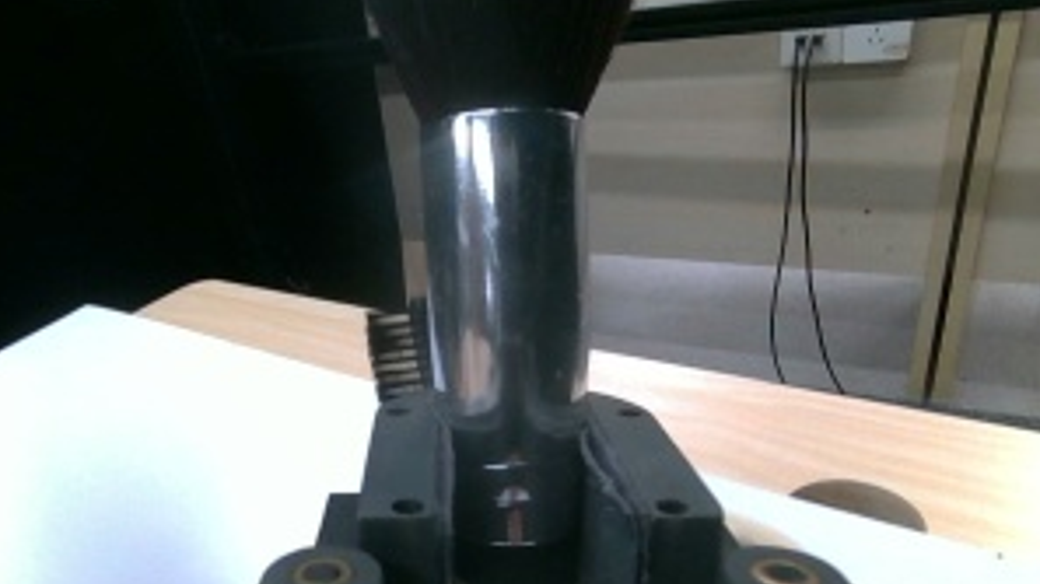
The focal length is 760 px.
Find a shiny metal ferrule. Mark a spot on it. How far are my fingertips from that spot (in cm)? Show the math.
Where the fingertips would meet: pixel (500, 451), depth ≈ 11.2 cm
Shiny metal ferrule: pixel (498, 155), depth ≈ 8.1 cm
Ahead = object depth - fingertip depth = 8.1 - 11.2 = -3.1 cm
Right of the fingertips ≈ -0.3 cm
Down from the fingertips ≈ -3.3 cm
Straight-line distance = sqrt(ahead^2 + right^2 + down^2) = sqrt((-3.1)^2 + (-0.3)^2 + (-3.3)^2) = 4.5 cm
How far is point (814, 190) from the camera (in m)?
1.241
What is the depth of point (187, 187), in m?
1.458
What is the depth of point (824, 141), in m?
1.193
